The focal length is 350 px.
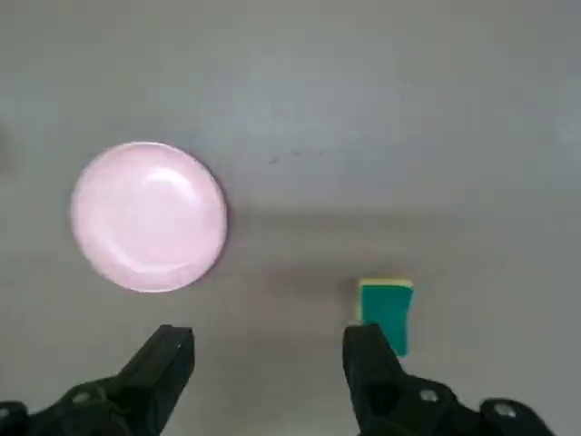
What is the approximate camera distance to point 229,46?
43.9 cm

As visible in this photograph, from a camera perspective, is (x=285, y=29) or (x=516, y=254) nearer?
(x=285, y=29)

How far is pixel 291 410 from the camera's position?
52.0 cm

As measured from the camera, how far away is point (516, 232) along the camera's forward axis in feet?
1.528

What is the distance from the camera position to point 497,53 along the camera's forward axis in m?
0.430

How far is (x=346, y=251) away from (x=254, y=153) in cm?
17.9

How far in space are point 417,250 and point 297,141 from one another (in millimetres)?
217

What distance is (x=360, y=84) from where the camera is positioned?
44.2cm

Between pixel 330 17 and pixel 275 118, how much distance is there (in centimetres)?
13.9

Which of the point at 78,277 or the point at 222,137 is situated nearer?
the point at 222,137

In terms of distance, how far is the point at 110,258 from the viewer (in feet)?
1.569

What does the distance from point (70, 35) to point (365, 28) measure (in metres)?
0.373

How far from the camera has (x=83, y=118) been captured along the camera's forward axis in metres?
0.461

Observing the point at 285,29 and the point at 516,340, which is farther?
the point at 516,340

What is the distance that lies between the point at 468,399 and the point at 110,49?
68.9cm

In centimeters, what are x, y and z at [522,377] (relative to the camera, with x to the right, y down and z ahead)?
(32.9, 22.4, 50.0)

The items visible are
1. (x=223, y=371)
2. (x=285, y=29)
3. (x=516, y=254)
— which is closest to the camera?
(x=285, y=29)

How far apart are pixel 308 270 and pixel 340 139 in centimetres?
18.0

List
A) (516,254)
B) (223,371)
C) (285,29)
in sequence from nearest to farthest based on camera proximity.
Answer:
1. (285,29)
2. (516,254)
3. (223,371)

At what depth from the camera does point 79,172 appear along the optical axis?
0.473 m

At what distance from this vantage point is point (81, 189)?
0.455m

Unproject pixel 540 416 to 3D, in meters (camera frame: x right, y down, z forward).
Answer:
(0.361, 0.285, 0.510)

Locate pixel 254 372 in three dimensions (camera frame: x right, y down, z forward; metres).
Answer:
(-0.057, 0.221, 0.512)
